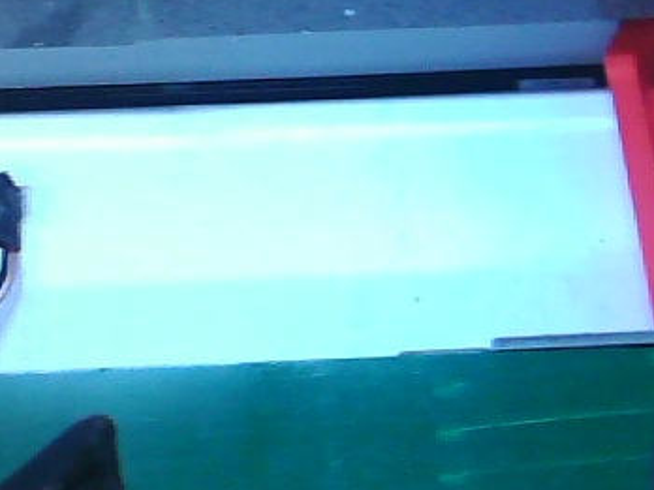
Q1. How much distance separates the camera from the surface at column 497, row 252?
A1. It's 41.8 centimetres away.

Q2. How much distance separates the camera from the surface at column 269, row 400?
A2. It's 31.7 centimetres away.

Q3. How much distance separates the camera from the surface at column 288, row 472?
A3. It's 30.3 centimetres away.

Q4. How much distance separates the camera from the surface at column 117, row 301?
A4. It's 42.7 centimetres away.

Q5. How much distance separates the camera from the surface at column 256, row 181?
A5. It's 45.4 centimetres away.

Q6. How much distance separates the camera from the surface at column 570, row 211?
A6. It's 42.5 centimetres away.

